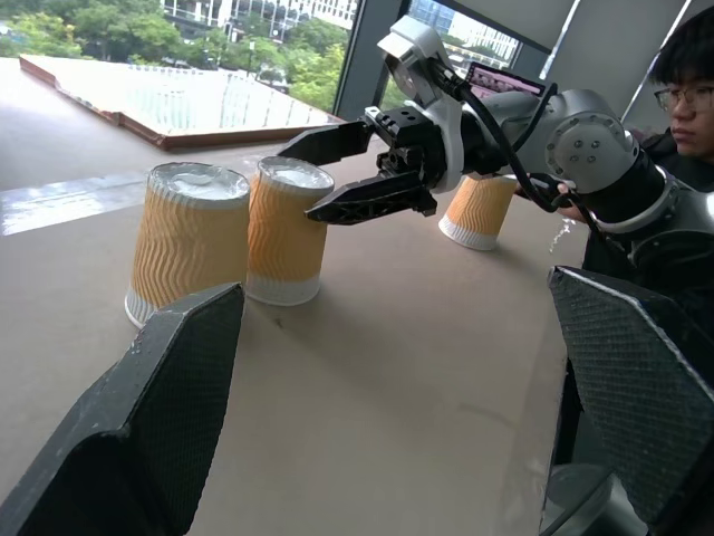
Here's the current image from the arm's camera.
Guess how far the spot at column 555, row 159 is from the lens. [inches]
approximately 13.2 inches

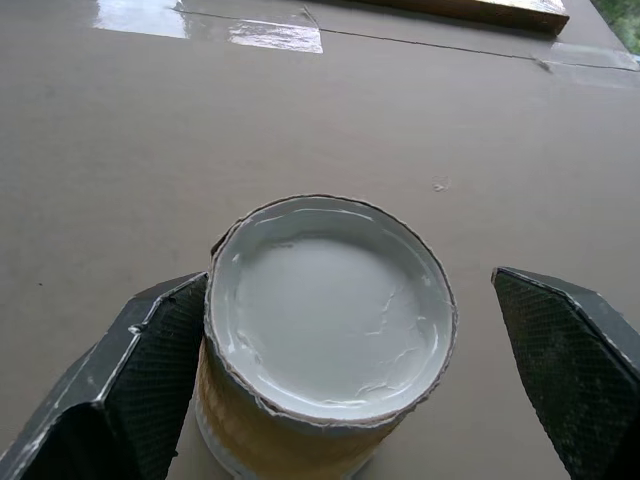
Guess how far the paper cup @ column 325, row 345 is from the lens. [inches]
approximately 3.3 inches

